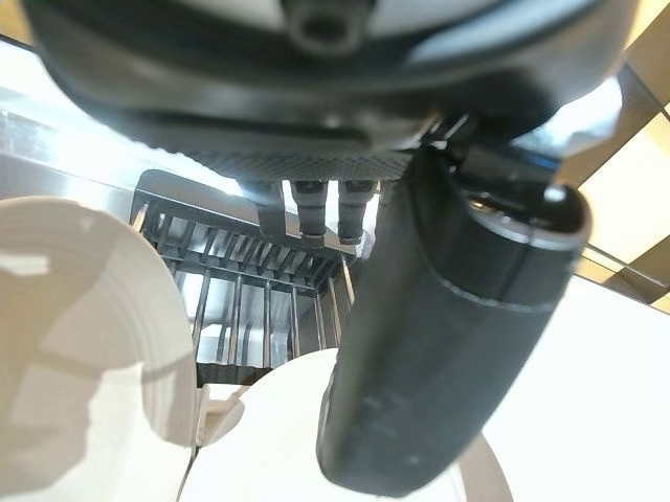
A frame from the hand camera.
How far from the camera would you say the spot at pixel x=88, y=386 is? No need to be exact. Tell me briefly.
=> Around 18 centimeters.
Say the depth of the spot at pixel x=133, y=442. No need to be exact. Tell me briefly.
=> 21 centimeters.
Please tell me the depth of the spot at pixel x=50, y=383 as seen from the camera. No need to be exact. Answer in a sentence.
=> I'd estimate 15 centimeters.
Is the spot at pixel x=84, y=458 nearer the camera than the spot at pixel x=350, y=457 is? Yes or no?
=> No
